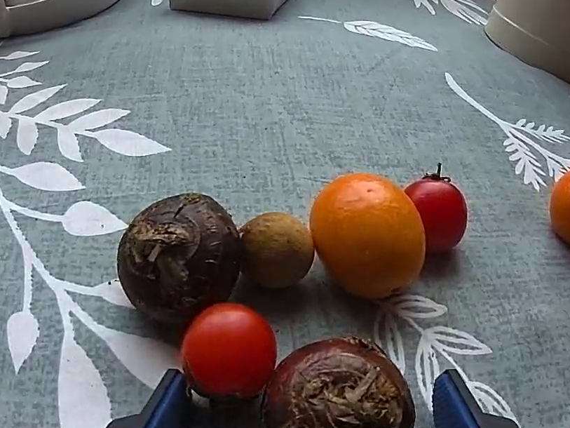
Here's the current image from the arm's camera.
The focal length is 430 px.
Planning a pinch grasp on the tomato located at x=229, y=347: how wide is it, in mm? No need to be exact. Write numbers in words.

Twenty-six millimetres

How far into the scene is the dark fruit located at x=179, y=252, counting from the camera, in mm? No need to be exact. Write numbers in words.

One hundred twenty-one millimetres

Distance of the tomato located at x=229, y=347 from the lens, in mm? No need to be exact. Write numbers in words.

One hundred nine millimetres

